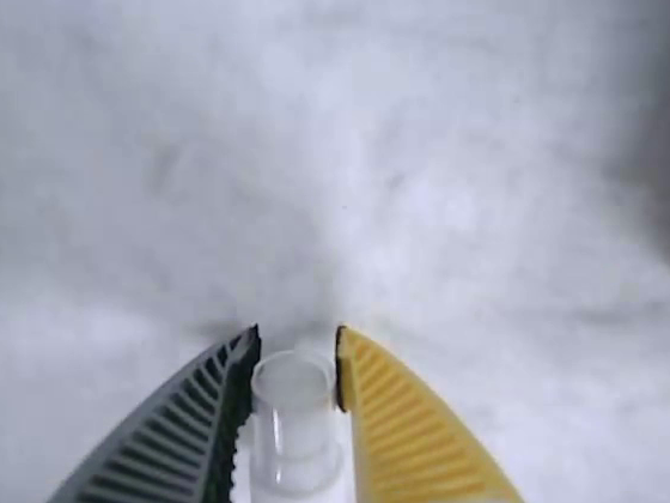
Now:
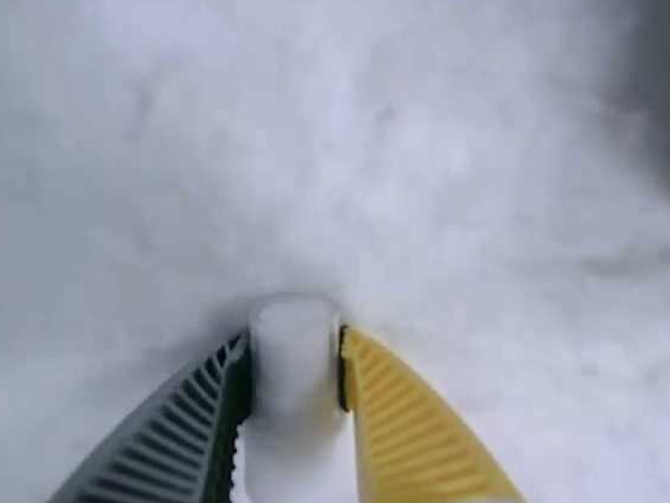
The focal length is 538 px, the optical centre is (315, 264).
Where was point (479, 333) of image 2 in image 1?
[474, 369]
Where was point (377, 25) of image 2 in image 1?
[392, 96]
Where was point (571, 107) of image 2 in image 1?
[576, 175]
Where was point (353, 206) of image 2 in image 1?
[363, 258]
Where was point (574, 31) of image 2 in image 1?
[585, 104]
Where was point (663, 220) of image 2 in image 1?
[656, 279]
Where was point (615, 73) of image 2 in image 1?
[622, 144]
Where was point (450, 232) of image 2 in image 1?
[453, 283]
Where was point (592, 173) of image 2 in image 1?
[591, 235]
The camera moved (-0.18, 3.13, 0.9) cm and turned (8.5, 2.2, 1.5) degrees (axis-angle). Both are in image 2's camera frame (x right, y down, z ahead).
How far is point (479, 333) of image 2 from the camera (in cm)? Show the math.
Match in image 1: (474, 369)
Lens distortion: small
Without the rotation = (474, 369) rotated by (-8.5, -2.2, -1.5) degrees = (462, 449)
Shift in y = 449 - 333 = 116 px
Pixels from centre = 449 - 264 = 185 px
Depth = (focal length × move down - pixels from centre × move ahead) / shift = (538 × 3.13 - 185 × 0.9) / 116 = (1683.94 - 166.5) / 116 = 1517.44 / 116 = 13.1 cm
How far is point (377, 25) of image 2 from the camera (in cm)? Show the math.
Match in image 1: (392, 96)
Lens distortion: small
Without the rotation = (392, 96) rotated by (-8.5, -2.2, -1.5) degrees = (366, 179)
Shift in y = 179 - 25 = 154 px
Pixels from centre = 179 - 264 = -85 px
Depth = (focal length × move down - pixels from centre × move ahead) / shift = (538 × 3.13 - (-85) × 0.9) / 154 = (1683.94 - (-76.5)) / 154 = 1760.44 / 154 = 11.4 cm
